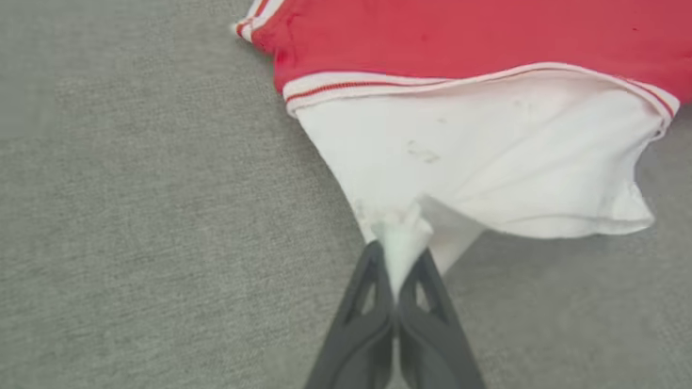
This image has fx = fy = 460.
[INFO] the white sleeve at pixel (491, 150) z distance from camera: 186 mm.
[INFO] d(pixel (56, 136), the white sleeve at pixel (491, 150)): 181 mm.
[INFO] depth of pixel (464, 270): 177 mm.
